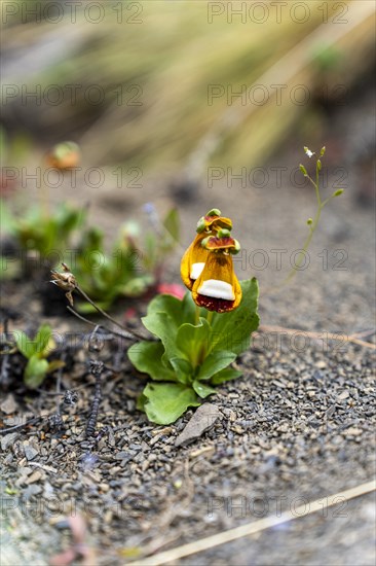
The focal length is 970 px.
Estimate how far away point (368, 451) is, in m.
0.337
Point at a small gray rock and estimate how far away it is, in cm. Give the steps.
Location: (198, 424)
Edges: (177, 446), (216, 405)
Apparent size = √((216 − 177)² + (446 − 405)²) = 57 px
Real size ≈ 2.0 cm
Distance = focal length × real size / apparent size = 970 × 2.0 / 57 = 34.0 cm
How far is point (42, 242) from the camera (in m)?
0.475
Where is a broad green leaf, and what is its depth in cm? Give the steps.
Location: (236, 322)
Edges: (221, 350), (257, 282)
Apparent size = √((257 − 221)² + (350 − 282)²) = 77 px
Real size ≈ 3.0 cm
Distance = focal length × real size / apparent size = 970 × 3.0 / 77 = 37.8 cm
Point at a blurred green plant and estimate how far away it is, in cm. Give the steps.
Location: (123, 260)
Edges: (81, 287), (178, 226)
Apparent size = √((178 − 81)² + (287 − 226)²) = 115 px
Real size ≈ 5.2 cm
Distance = focal length × real size / apparent size = 970 × 5.2 / 115 = 43.9 cm
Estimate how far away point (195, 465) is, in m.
0.340
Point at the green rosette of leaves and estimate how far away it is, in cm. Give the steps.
Location: (190, 351)
Edges: (138, 408), (256, 280)
Apparent size = √((256 − 138)² + (408 − 280)²) = 174 px
Real size ≈ 6.7 cm
Distance = focal length × real size / apparent size = 970 × 6.7 / 174 = 37.4 cm
